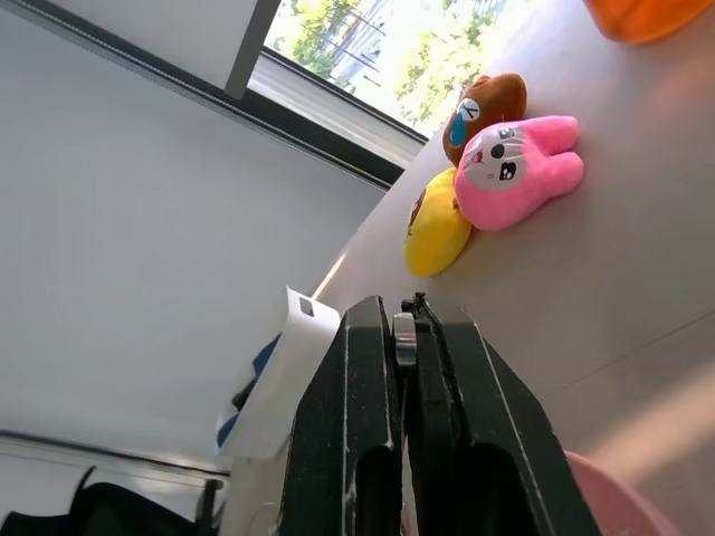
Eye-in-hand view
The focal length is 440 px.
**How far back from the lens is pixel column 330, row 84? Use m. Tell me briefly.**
Along the camera's viewing axis, pixel column 330, row 84 is 0.985 m out.

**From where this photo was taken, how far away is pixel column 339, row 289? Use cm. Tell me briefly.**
Pixel column 339, row 289 has a depth from the camera of 67.2 cm.

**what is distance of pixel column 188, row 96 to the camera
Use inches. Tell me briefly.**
In camera coordinates, pixel column 188, row 96 has a depth of 31.7 in.

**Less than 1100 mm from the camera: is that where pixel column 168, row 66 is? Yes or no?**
Yes

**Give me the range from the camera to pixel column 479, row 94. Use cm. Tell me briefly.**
Pixel column 479, row 94 has a depth from the camera of 40.3 cm.

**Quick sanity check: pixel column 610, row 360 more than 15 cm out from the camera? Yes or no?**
Yes

